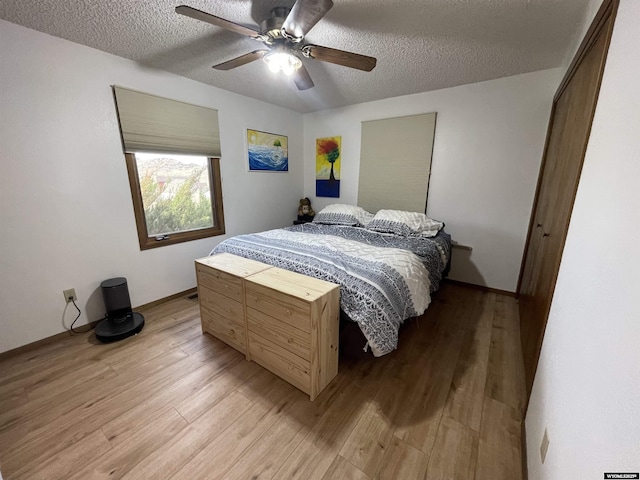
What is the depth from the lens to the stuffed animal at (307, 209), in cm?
412.9
